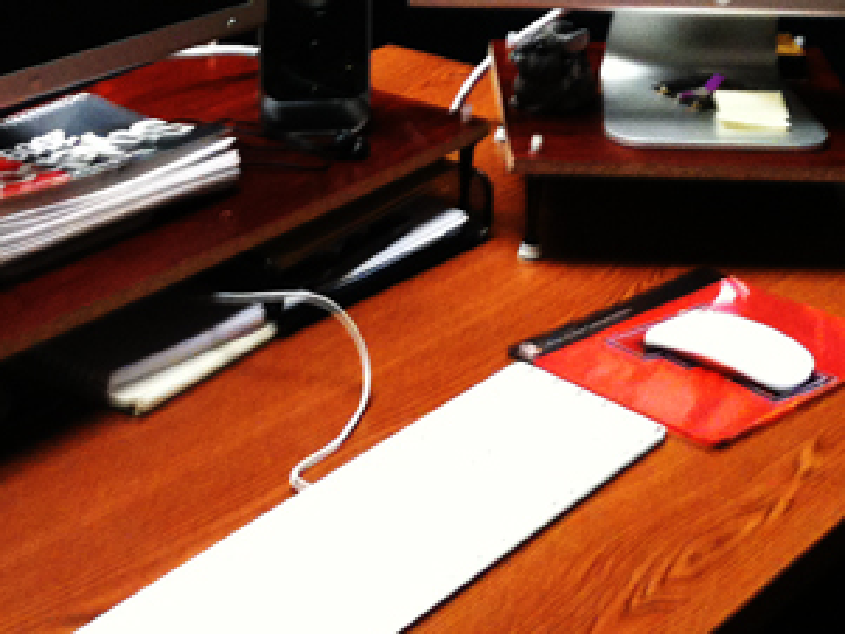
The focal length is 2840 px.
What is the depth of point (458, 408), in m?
1.866
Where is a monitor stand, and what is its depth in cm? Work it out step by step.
Position in the image: (686, 68)
Opposite edges: (602, 65), (823, 127)
Apparent size = √((823 − 602)² + (127 − 65)²) = 230 px
True size ≈ 17.7 cm
Depth = focal length × true size ÷ apparent size = 2840 × 17.7 ÷ 230 = 218.6 cm
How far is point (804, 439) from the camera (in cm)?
185.3
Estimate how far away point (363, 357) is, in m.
1.906
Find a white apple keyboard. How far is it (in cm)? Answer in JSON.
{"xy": [357, 556], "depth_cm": 170.5}
